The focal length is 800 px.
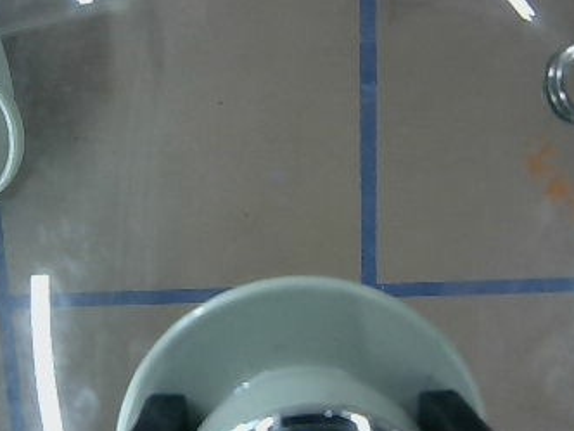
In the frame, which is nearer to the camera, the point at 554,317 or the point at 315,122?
the point at 315,122

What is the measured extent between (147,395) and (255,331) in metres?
0.02

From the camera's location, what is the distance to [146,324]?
0.53 meters

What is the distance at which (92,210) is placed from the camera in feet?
1.65

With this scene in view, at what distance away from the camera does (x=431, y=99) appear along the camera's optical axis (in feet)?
1.63

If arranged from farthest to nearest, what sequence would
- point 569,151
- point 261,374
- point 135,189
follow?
1. point 135,189
2. point 569,151
3. point 261,374

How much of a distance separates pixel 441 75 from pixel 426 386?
0.36m

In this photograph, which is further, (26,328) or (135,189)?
(135,189)

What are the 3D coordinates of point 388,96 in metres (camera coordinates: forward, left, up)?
(0.496, -0.063, 0.074)

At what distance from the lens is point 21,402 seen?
0.49 metres

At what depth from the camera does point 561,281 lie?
0.53 meters

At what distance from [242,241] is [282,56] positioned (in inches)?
4.87

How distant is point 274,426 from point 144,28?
0.27m

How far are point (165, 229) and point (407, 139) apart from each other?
162mm

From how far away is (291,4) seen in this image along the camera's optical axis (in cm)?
47.0

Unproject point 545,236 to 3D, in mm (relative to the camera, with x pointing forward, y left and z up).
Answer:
(521, -164, -12)

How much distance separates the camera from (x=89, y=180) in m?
0.50

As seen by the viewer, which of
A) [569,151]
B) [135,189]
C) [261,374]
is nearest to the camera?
[261,374]

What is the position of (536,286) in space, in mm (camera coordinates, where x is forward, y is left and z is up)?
(532, -161, -45)

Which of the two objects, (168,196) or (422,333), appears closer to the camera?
(422,333)

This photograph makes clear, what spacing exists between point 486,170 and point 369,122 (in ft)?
0.26

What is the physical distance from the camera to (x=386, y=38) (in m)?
0.48

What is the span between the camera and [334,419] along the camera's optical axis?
130mm
